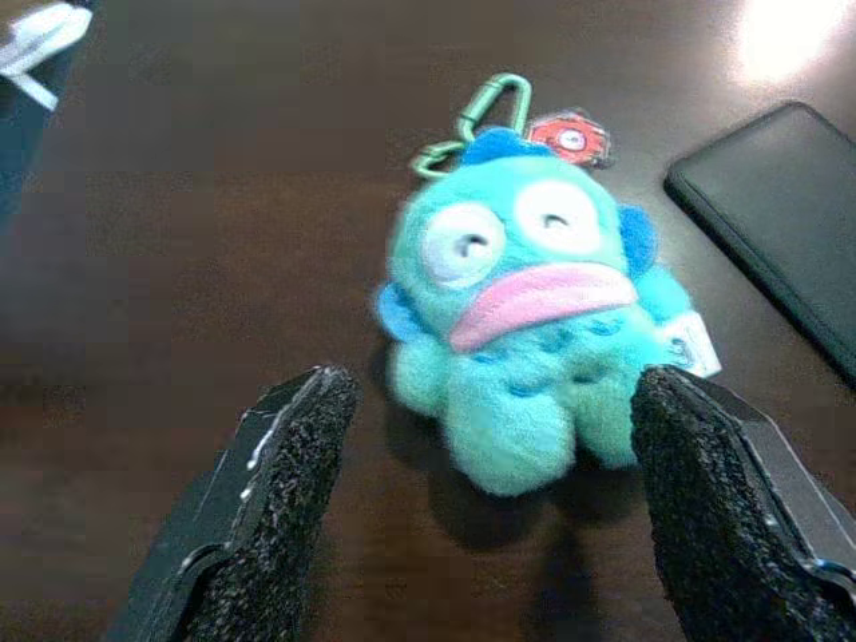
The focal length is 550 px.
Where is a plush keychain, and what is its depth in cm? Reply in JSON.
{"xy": [528, 313], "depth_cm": 12.3}
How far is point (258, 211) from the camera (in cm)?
21.0
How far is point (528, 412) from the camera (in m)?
0.12
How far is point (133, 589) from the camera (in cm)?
6.4
